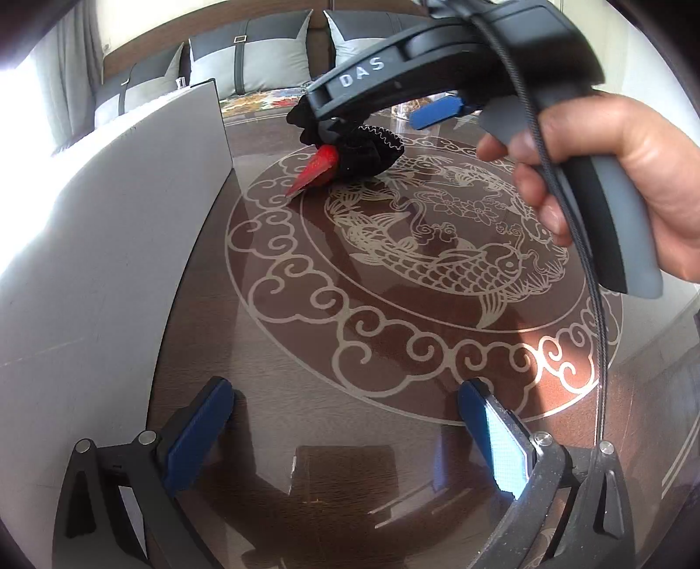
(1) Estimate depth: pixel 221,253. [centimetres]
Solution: The depth is 16.2cm.
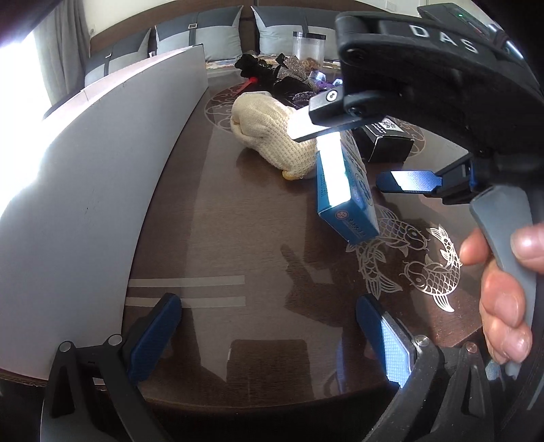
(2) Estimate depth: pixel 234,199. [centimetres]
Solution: The depth is 15.6cm.
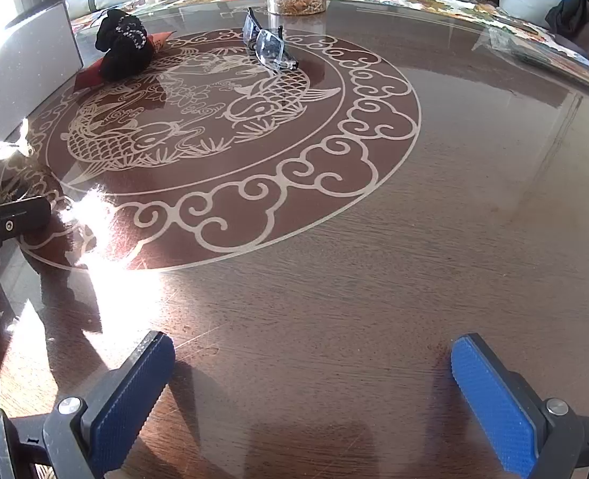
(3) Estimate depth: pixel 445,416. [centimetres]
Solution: The depth is 9.4cm.
